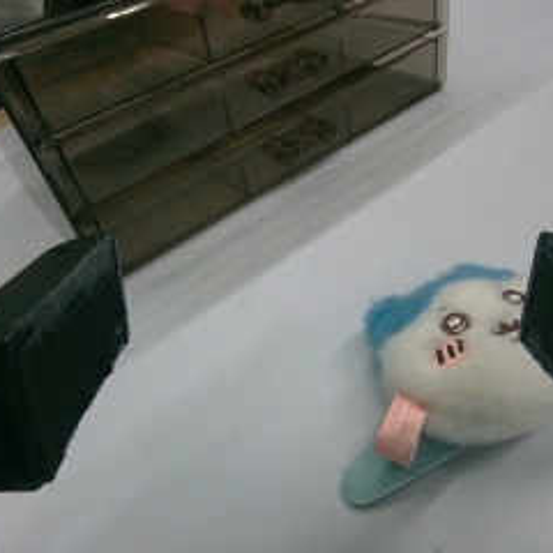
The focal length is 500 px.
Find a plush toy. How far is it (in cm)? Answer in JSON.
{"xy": [471, 392], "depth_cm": 13.1}
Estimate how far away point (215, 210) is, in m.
0.243
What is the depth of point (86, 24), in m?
0.169
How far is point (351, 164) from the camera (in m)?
0.268
